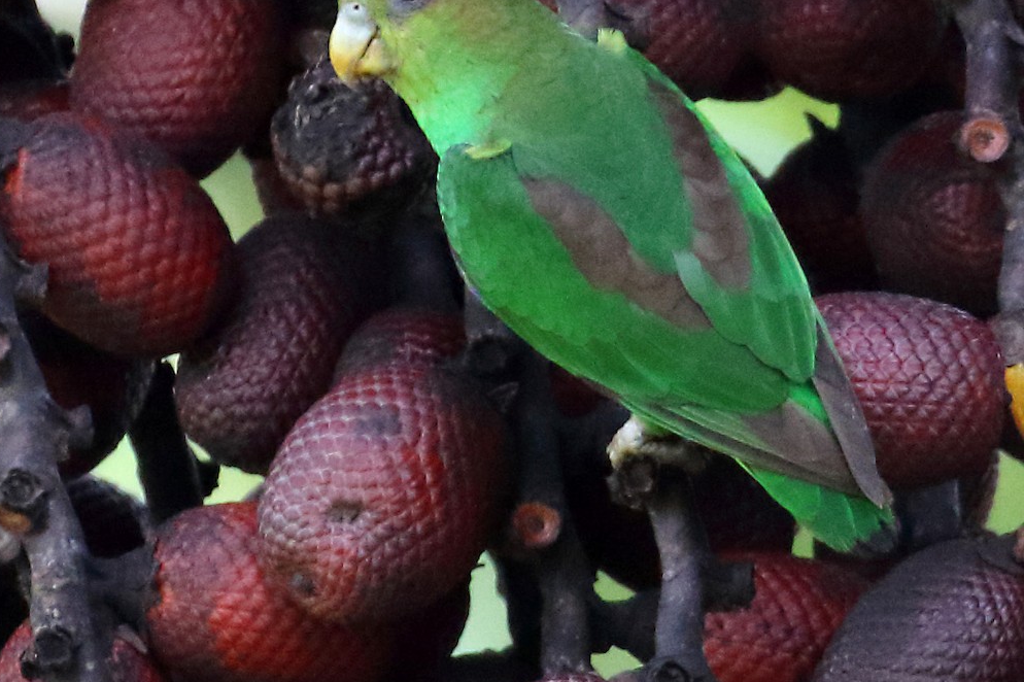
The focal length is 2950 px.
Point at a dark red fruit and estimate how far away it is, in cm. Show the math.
Position in the image: (382, 492)
Endpoints: (296, 601), (469, 385)
Size in the image = √((469 − 296)² + (601 − 385)²) = 277 px
Real size ≈ 4.8 cm
Distance from the camera = focal length × real size ÷ size in the image = 2950 × 4.8 ÷ 277 = 51.1 cm
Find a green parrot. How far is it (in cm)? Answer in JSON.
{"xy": [616, 229], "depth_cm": 59.8}
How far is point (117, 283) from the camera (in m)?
0.531
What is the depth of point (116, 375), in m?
0.570
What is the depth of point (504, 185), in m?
0.600
